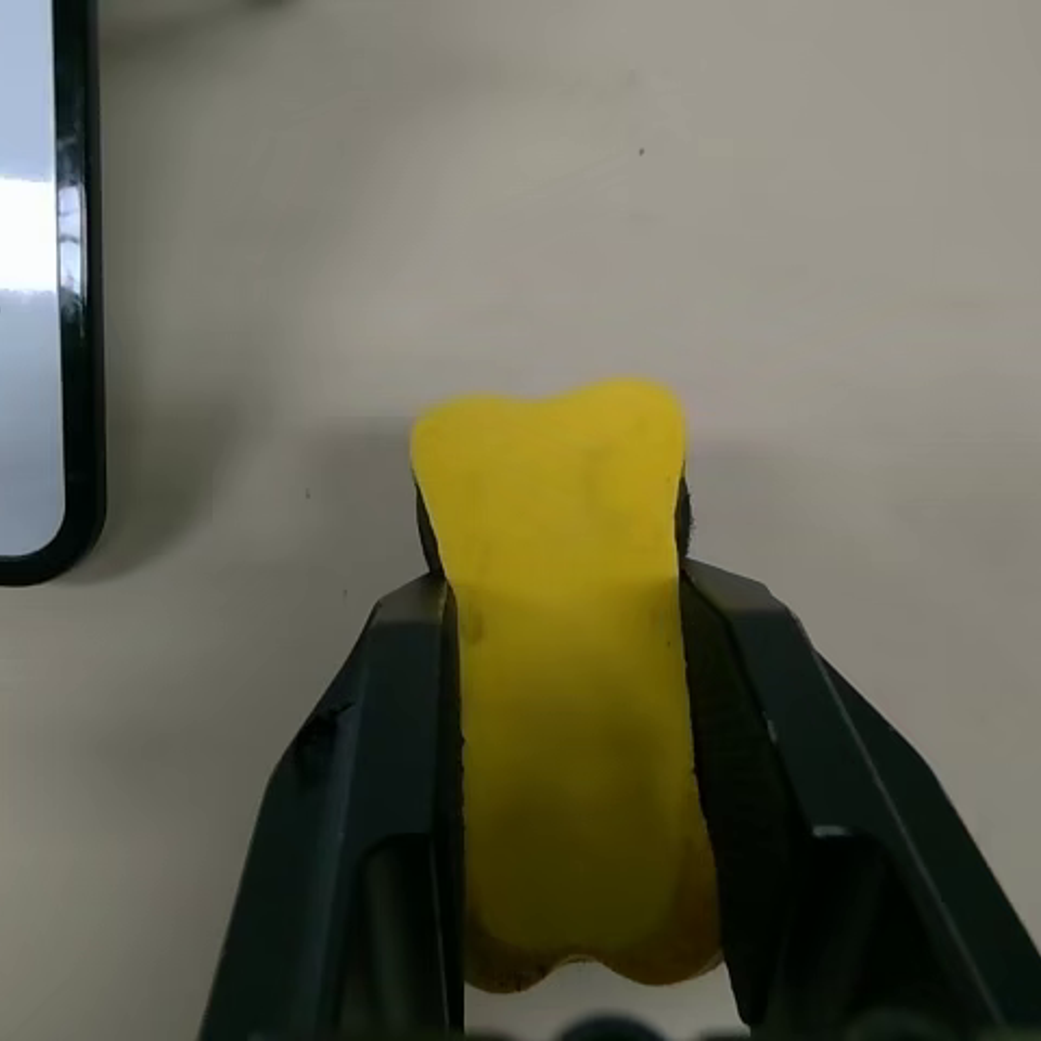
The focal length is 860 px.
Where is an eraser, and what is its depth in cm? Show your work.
Location: (564, 714)
Endpoints: (544, 398), (585, 958)
Span in the image = √((585 − 544)² + (958 − 398)²) = 561 px
Physical span ≈ 6.2 cm
Depth = focal length × physical span / span in the image = 860 × 6.2 / 561 = 9.5 cm
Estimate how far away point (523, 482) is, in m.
0.099
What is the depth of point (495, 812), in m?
0.085
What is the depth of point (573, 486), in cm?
10.0
